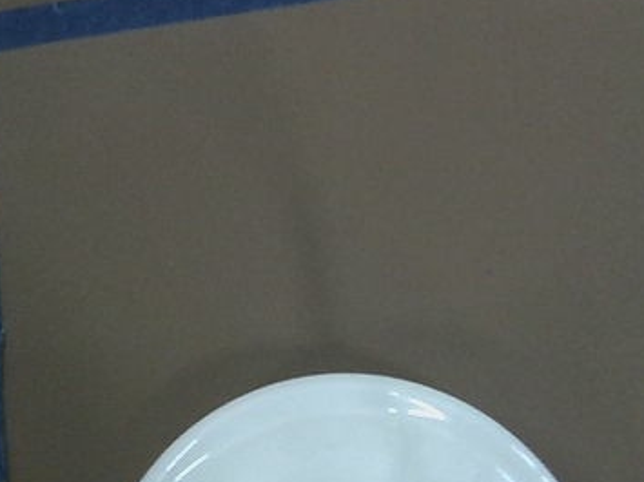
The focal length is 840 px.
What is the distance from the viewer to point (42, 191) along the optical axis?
20.3 cm

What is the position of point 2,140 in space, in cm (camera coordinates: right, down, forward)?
(-7.8, -2.5, 20.5)

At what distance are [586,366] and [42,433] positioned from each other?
0.418ft

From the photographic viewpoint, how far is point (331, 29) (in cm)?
20.4

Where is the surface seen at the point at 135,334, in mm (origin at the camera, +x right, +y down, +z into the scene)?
(-44, 22, 197)

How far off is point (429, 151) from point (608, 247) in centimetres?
4.6

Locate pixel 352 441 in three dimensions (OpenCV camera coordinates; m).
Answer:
(0.007, 0.043, 0.180)

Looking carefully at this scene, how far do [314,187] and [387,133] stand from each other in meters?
0.021

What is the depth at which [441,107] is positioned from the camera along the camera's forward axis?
0.200 m

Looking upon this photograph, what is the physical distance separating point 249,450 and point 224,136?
0.074 meters

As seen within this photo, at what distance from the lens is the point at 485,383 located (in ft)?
0.631

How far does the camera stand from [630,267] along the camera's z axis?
194 mm

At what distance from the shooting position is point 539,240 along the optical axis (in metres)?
0.195

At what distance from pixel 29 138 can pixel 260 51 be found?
60 mm

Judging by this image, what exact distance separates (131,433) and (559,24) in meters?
0.139

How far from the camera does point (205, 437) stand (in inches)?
7.20

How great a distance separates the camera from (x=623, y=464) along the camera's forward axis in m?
0.189

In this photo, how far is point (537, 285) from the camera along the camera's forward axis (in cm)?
19.4
